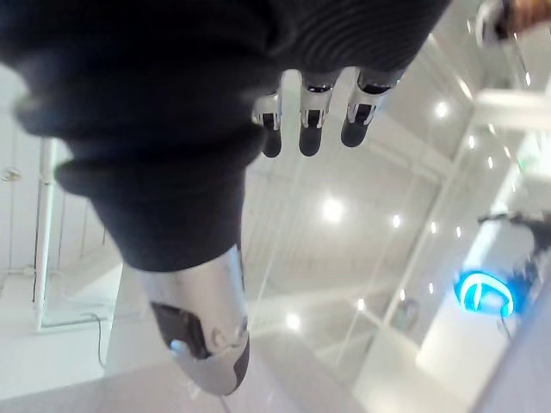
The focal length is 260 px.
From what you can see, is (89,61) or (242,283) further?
(242,283)

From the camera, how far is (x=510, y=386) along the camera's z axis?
0.283m

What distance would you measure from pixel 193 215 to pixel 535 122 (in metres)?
0.615

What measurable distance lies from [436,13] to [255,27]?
52 millimetres

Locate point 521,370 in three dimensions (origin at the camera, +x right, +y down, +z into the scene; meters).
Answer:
(0.282, 0.171, 0.281)

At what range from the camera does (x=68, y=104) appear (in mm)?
48

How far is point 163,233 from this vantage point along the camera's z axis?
0.061 metres

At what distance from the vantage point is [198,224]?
0.210 ft

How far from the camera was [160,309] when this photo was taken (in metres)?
0.079

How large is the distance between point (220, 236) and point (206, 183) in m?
0.017

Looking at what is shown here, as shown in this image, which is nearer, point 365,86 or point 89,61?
point 89,61

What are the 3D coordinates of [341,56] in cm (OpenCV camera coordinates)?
(1.8, -4.1, 6.6)

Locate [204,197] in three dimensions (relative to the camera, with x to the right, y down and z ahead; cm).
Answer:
(-1.5, -0.5, 6.2)

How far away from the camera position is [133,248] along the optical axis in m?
0.065

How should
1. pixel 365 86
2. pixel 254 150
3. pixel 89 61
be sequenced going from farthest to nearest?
pixel 365 86, pixel 254 150, pixel 89 61

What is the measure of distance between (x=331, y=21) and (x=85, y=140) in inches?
2.33

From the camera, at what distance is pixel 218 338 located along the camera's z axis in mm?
76

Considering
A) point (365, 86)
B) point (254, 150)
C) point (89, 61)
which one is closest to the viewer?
point (89, 61)

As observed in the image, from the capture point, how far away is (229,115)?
62 millimetres

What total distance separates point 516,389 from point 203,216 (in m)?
0.408

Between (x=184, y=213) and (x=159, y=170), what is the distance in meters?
0.011

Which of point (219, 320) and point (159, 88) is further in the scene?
point (219, 320)

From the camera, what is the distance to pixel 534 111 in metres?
0.423
